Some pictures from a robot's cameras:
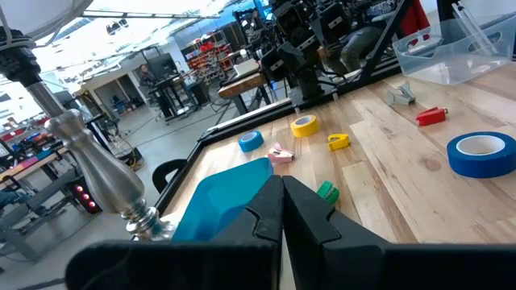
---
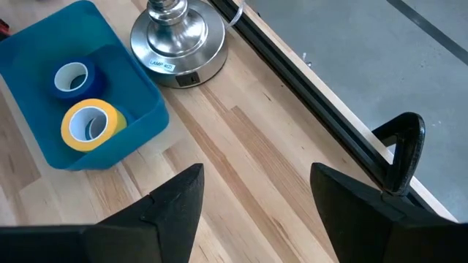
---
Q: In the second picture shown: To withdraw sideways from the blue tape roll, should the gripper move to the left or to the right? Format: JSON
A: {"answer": "right"}
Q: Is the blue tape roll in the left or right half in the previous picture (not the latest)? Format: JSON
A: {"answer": "right"}
